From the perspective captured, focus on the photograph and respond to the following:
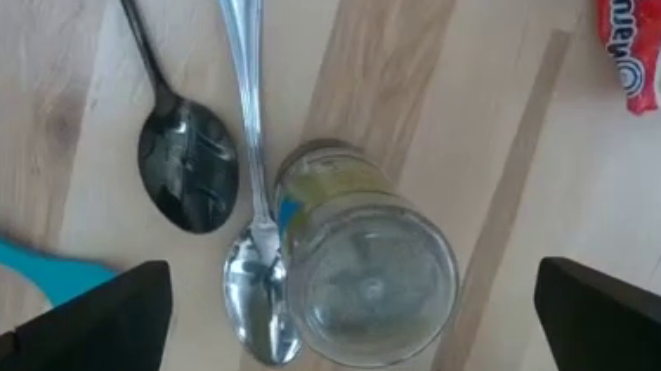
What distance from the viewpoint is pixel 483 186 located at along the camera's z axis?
0.825 feet

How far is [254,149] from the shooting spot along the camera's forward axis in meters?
0.230

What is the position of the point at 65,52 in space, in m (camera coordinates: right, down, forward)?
(-0.104, -0.052, 0.217)

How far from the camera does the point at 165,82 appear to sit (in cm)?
22.4

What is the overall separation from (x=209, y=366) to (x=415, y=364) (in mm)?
97

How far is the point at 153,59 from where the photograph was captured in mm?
220

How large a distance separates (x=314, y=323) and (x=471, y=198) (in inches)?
5.21

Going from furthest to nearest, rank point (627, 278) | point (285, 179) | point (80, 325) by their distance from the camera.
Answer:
point (627, 278) → point (285, 179) → point (80, 325)

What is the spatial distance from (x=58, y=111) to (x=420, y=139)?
0.492ft

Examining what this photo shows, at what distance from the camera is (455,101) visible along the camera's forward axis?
24.1cm

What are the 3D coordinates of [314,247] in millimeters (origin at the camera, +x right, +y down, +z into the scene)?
(-4, 15, 139)

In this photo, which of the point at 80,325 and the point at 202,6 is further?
the point at 202,6

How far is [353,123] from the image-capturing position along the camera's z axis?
0.780 ft

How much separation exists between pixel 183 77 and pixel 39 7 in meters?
0.060

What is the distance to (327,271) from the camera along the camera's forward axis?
13.9 cm

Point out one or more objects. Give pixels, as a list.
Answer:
- glass seasoning jar [365,269]

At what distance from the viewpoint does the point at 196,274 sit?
0.803 feet
